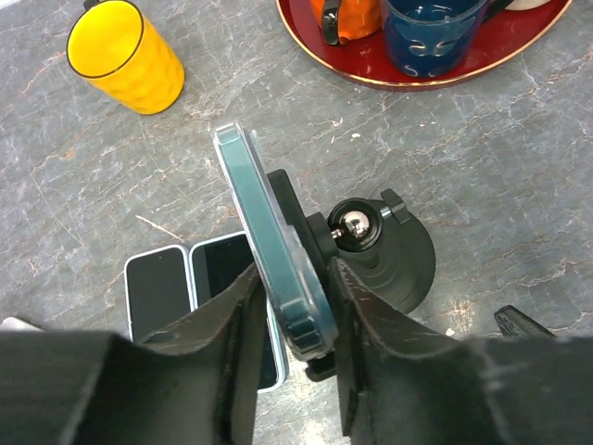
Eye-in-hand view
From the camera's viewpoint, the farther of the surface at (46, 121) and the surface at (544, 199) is the surface at (46, 121).
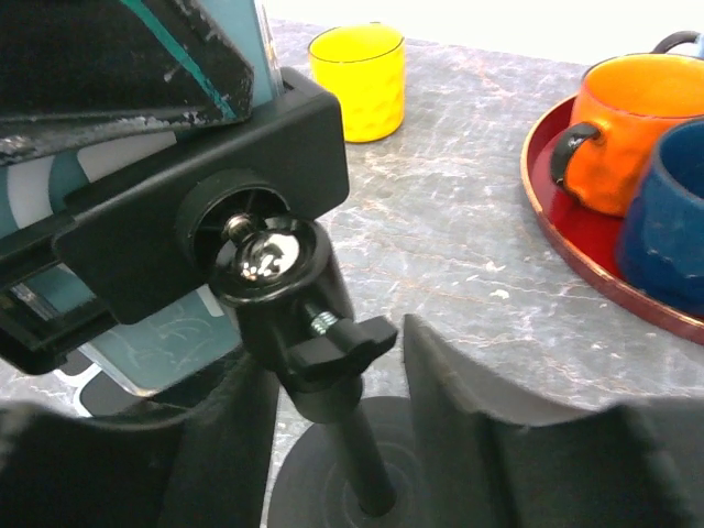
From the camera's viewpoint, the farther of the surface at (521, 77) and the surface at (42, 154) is the surface at (521, 77).
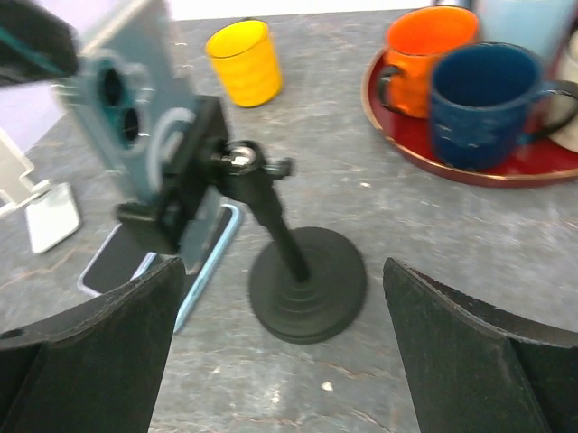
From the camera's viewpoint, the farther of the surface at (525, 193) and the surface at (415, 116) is the surface at (415, 116).
